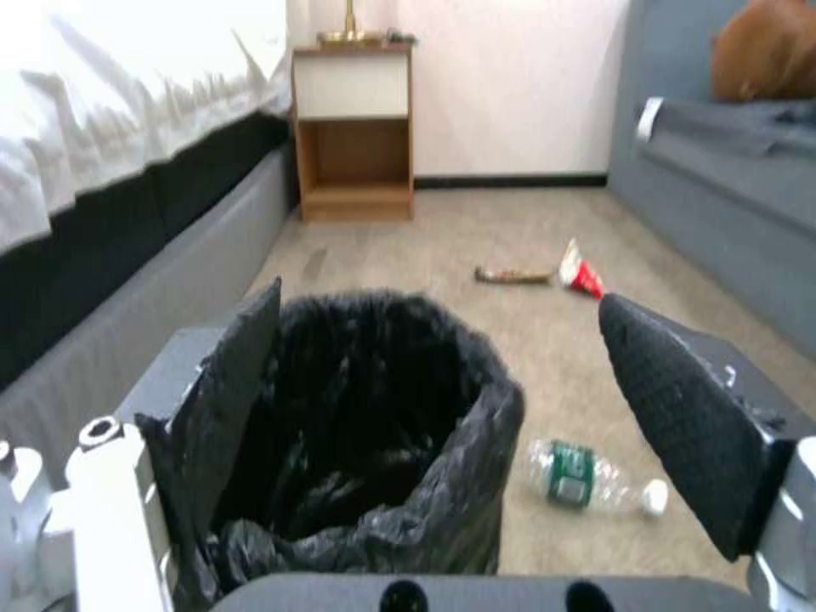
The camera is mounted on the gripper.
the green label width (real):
54 millimetres
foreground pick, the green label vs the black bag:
The black bag
